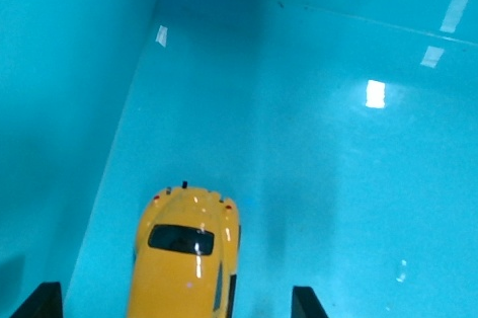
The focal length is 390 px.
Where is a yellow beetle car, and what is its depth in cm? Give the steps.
Position in the image: (179, 309)
Edge pixels: (131, 285), (233, 296)
Span in pixels = sqrt((233 - 131)^2 + (296 - 285)^2) = 103 px
Physical span: about 4.2 cm
Distance from the camera = focal length * physical span / span in pixels = 390 * 4.2 / 103 = 15.9 cm
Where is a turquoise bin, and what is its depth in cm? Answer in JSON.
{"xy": [312, 64], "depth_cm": 19.1}
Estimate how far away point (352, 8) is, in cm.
18.6
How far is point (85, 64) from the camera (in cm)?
15.5
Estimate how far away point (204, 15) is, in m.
0.200
